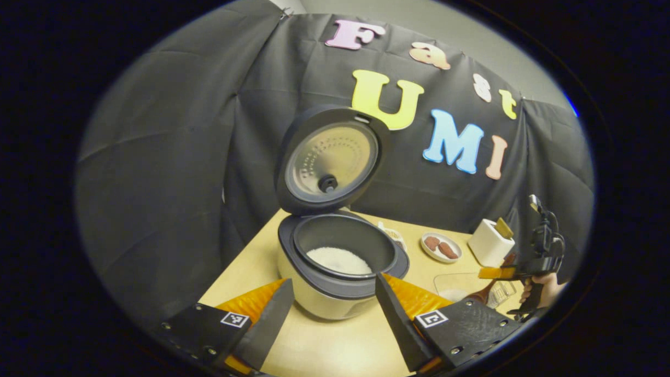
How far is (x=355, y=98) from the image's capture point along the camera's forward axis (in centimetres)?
68.6

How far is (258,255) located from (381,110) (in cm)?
79.1

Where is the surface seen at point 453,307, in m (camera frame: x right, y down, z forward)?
(0.067, 0.075, 0.057)

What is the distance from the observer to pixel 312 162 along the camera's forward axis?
1.091ft

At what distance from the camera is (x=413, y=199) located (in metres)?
0.83

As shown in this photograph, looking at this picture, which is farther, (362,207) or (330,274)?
(362,207)

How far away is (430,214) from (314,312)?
0.83 metres

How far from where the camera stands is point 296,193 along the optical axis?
1.144ft

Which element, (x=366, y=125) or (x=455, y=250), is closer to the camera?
(x=366, y=125)

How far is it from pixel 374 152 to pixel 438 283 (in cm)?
50.5

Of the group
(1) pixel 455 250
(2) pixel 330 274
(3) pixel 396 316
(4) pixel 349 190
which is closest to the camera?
(3) pixel 396 316

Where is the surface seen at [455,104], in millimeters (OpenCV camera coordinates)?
(637, -516, 657)

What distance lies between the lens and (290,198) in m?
0.34

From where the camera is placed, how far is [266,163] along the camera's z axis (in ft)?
2.46

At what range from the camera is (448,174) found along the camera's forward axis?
779mm

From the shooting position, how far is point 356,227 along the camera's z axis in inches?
16.79

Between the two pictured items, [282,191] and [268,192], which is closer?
[282,191]

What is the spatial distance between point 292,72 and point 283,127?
32.3 centimetres

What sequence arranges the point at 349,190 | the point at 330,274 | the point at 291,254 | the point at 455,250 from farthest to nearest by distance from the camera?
1. the point at 455,250
2. the point at 349,190
3. the point at 291,254
4. the point at 330,274

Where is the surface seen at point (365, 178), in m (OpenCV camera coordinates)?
(0.076, -0.029, 0.439)

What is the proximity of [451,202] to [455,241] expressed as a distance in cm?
25.3

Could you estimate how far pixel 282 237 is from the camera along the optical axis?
0.31 m

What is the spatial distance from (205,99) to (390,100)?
803 millimetres
